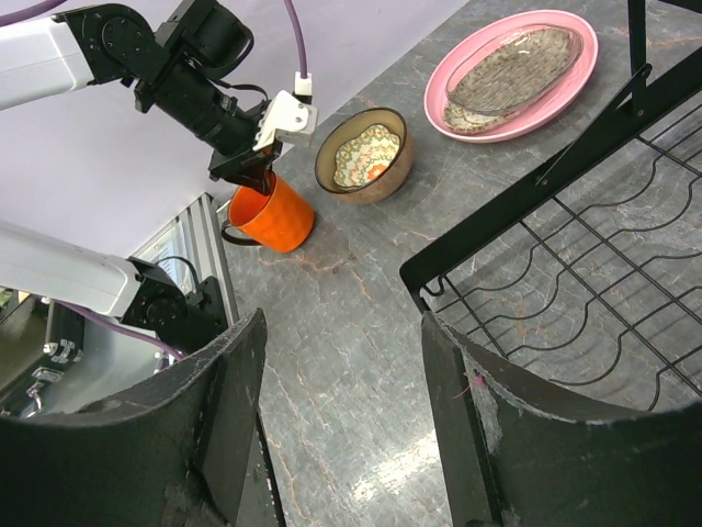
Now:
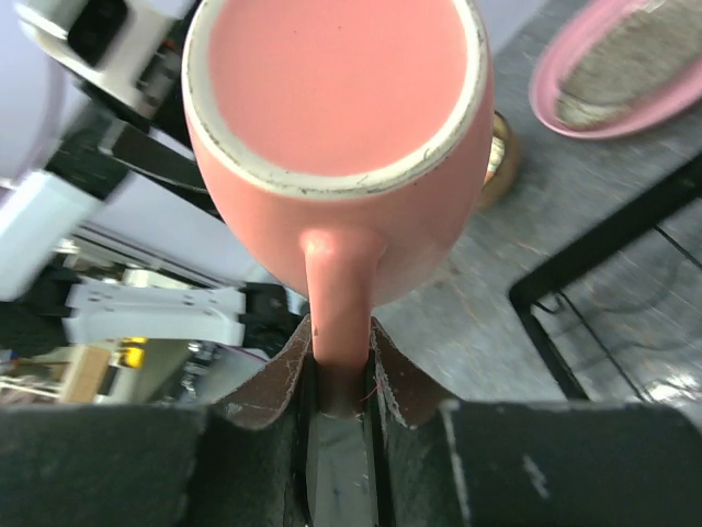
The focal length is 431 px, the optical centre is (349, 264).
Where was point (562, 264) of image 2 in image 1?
[453, 240]
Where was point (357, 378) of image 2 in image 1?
moved
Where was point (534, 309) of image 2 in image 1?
[422, 291]
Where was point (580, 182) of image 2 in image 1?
[464, 179]
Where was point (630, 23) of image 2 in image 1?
[501, 53]
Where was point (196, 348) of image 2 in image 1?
[53, 349]
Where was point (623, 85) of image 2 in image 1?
[497, 101]
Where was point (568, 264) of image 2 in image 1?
[458, 241]
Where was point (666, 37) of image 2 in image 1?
[528, 68]
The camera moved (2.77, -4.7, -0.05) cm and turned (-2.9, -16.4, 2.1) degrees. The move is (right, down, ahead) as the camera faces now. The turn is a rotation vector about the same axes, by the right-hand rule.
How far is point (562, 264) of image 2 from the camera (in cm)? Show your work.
In image 1: (453, 240)
Lens distortion: small
With the camera's turn undone = (453, 240) rotated by (2.9, 16.4, -2.1) degrees = (597, 207)
Parallax in y = 207 − 264 = -57 px
Pixels from centre = 207 − 264 = -57 px
Depth = (focal length × move down − pixels from centre × move ahead) ÷ parallax = (431 × (-4.7) − (-57) × (-0.05)) ÷ (-57) = (-2025.7 − 2.85) ÷ (-57) = -2028.55 ÷ (-57) = 35.6 cm
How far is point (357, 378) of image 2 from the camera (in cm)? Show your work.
In image 1: it moved, so can't triangulate
Estimated depth ≈ 11.1 cm
